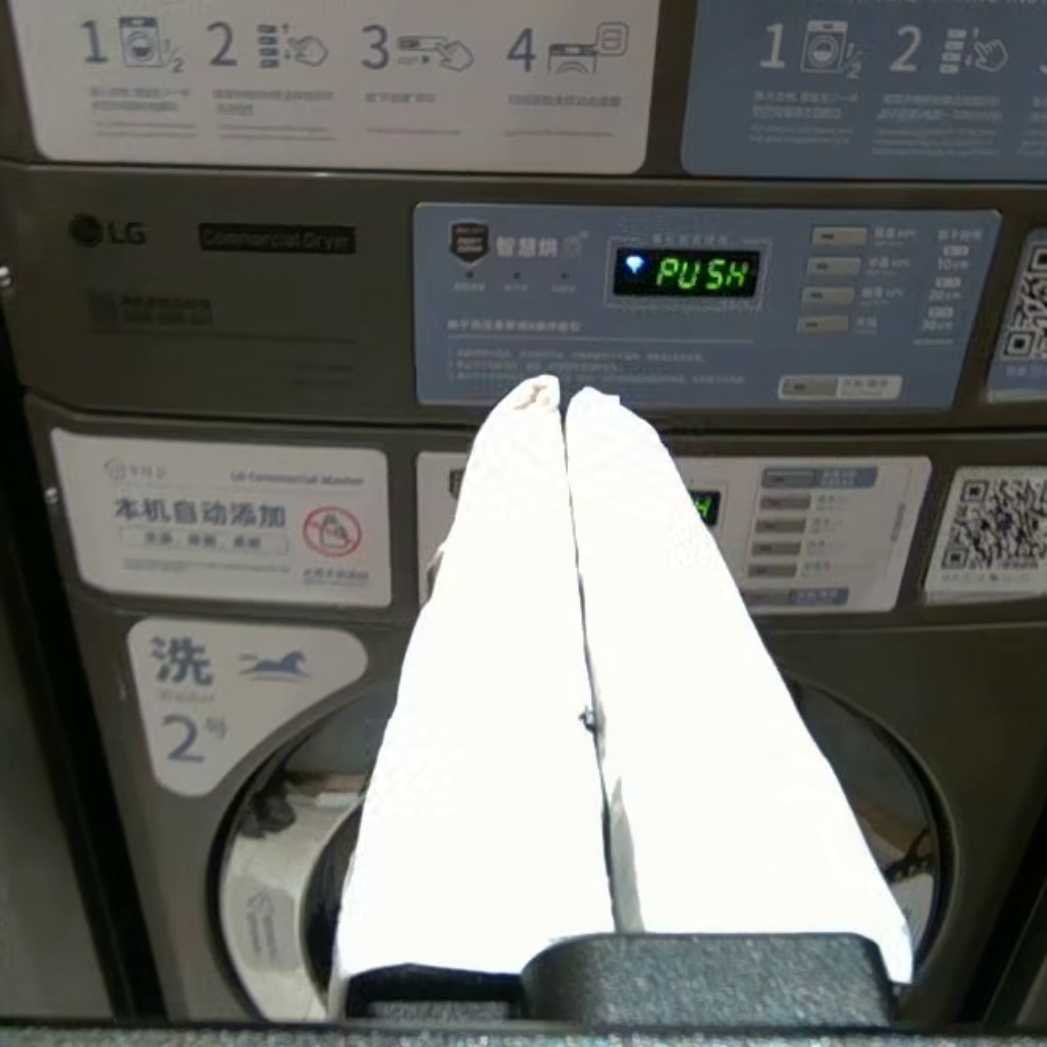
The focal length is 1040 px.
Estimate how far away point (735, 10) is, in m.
0.439
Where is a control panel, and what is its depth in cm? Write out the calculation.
Position in the image: (705, 306)
Endpoints: (415, 304), (975, 311)
Apparent span = √((975 - 415)² + (311 - 304)²) = 560 px
True span ≈ 27.6 cm
Distance from the camera = focal length × true span / apparent span = 1040 × 27.6 / 560 = 51.3 cm
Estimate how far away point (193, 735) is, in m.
0.667
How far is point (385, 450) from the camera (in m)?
0.550
